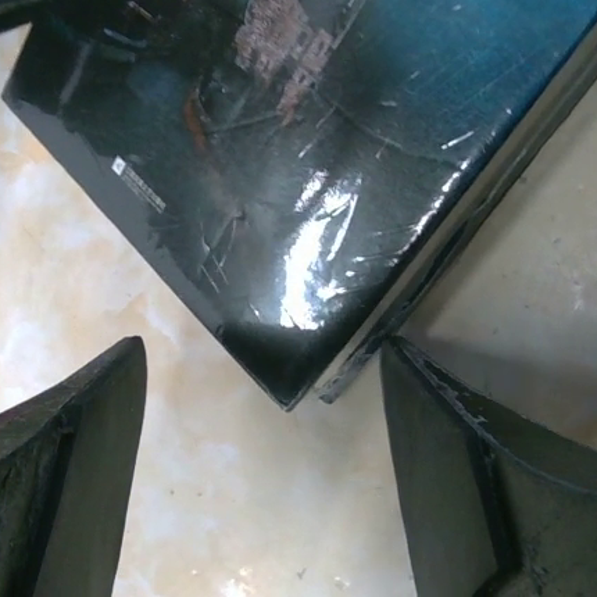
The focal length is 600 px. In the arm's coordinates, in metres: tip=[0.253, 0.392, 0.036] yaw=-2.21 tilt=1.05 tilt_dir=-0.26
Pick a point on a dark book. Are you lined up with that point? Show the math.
Dark book: pixel (304, 100)
Where the gripper would land if lowered vertically: (266, 350)
Gap right in the picture: about 0.014 m
Gap up in the picture: about 0.059 m
Picture right, in the arm's axes = (cos(yaw), sin(yaw)) = (cos(-2.21), sin(-2.21)) = (-0.597, -0.803)
Picture up, in the arm's axes = (-sin(yaw), cos(yaw)) = (0.803, -0.597)
Move = gap right * picture right + gap up * picture up = 0.014 * (-0.597, -0.803) + 0.059 * (0.803, -0.597) = (0.039, -0.046) m
Target = tip + move = (0.253, 0.392) + (0.039, -0.046) = (0.292, 0.346) m
Distance to move = sqrt(0.039^2 + (-0.046)^2) = 0.060 m
Lined up (within 0.02 m)? 0.060 >= 0.02, so no
